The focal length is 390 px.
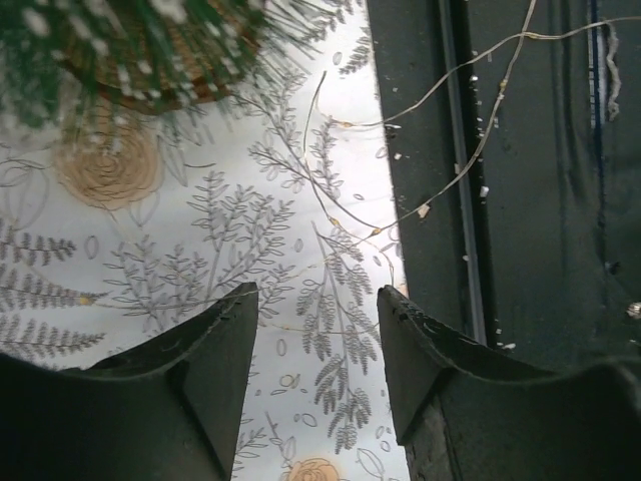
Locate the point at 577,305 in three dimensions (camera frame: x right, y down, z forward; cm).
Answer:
(13.0, 3.1, 19.7)

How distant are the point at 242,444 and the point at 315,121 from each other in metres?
0.15

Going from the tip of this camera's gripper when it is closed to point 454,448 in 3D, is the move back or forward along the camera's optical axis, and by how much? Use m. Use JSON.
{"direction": "back", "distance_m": 0.081}

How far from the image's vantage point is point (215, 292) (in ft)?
0.55

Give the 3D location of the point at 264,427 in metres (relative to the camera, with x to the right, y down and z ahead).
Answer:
(-0.027, 0.085, 0.181)

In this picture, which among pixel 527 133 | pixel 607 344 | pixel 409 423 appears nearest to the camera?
pixel 409 423

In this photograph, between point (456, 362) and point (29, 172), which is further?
point (29, 172)

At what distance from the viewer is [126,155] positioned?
0.504 feet

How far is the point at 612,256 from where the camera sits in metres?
0.19

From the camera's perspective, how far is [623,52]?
0.585ft

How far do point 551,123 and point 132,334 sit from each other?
21.0 cm

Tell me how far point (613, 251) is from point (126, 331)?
23.3 centimetres

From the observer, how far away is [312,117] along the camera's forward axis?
0.16m

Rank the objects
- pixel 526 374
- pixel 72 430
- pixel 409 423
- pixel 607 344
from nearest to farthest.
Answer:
1. pixel 72 430
2. pixel 526 374
3. pixel 409 423
4. pixel 607 344

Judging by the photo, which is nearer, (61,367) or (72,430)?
(72,430)

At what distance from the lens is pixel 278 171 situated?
0.16m

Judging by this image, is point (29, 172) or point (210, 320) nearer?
point (210, 320)

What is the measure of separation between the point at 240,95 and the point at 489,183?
0.12m

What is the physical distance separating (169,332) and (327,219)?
0.298 feet

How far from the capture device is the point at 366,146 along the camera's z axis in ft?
0.55

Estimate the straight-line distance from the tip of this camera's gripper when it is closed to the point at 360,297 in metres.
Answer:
0.04

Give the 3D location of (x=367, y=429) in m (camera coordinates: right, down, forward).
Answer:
(0.022, 0.091, 0.190)

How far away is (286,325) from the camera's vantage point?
17.5 cm

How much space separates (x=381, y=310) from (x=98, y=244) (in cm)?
11.6

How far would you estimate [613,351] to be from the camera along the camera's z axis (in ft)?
0.67

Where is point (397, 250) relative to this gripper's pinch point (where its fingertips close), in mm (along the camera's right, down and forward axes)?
(36, -17, 29)

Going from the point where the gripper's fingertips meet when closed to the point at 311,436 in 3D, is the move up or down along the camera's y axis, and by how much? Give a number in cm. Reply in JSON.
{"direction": "down", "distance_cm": 7.3}
